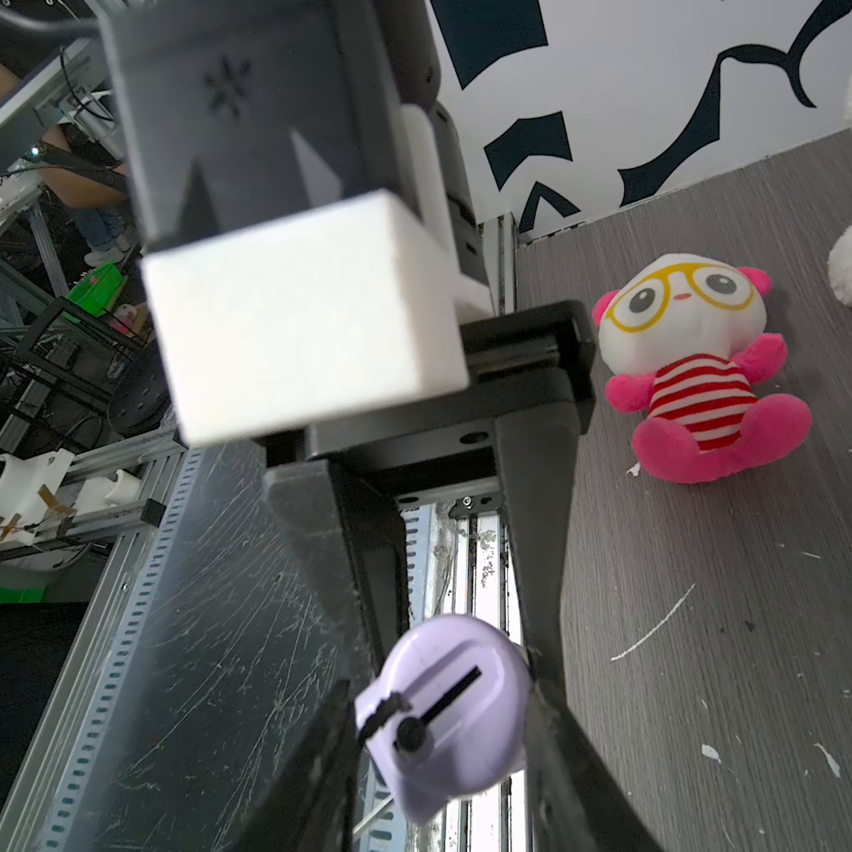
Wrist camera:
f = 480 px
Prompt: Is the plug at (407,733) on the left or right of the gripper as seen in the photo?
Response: left

